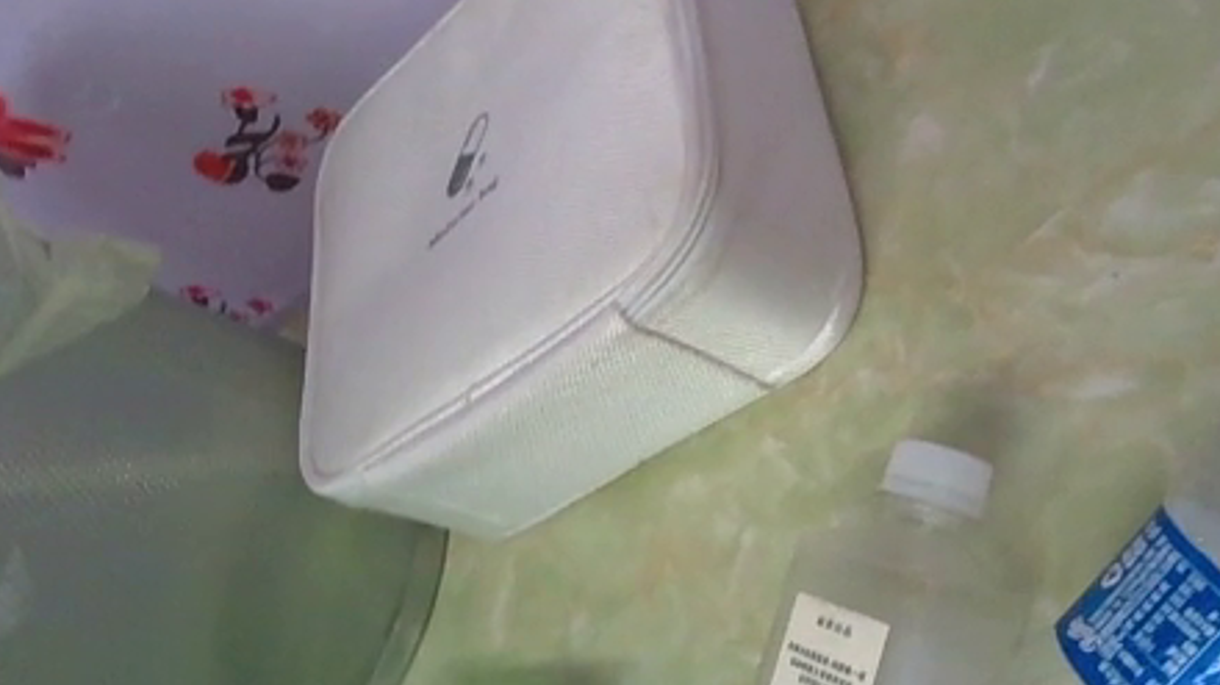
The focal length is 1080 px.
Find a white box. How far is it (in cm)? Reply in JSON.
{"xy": [586, 245], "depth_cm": 38.4}
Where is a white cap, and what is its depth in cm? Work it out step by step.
Location: (924, 470)
Endpoints: (890, 462), (989, 491)
Size in pixels = √((989 − 890)² + (491 − 462)²) = 103 px
True size ≈ 3.0 cm
Depth = focal length × true size / size in pixels = 1080 × 3.0 / 103 = 31.5 cm
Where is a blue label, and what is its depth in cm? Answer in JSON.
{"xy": [1165, 636], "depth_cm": 23.6}
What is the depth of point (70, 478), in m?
0.418
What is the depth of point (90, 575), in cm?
42.4
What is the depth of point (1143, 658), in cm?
23.9
